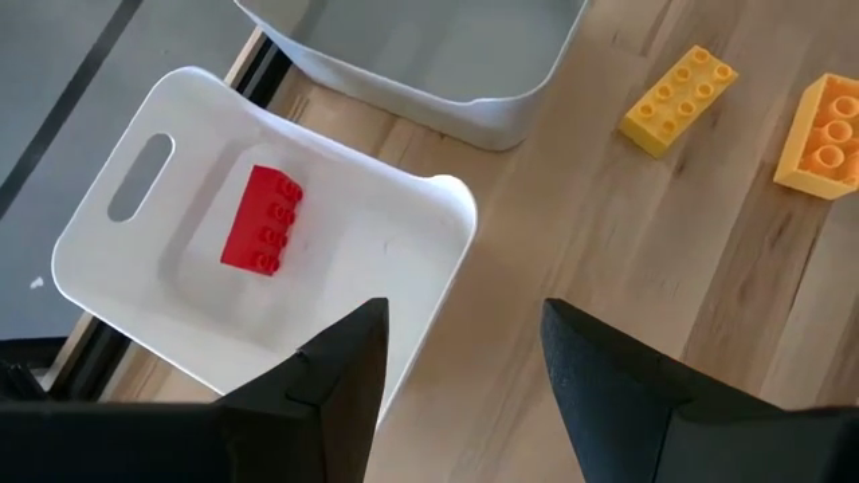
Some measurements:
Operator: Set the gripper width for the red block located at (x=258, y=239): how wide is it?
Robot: It measures about 3.4 cm.
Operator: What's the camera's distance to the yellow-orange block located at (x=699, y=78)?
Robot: 25.8 cm or so.
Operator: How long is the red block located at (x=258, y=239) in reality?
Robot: Best guess, 6.2 cm.
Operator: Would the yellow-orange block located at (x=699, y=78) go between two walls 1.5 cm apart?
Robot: Nope.
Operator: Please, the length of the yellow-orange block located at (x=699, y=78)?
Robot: My estimate is 6.6 cm.
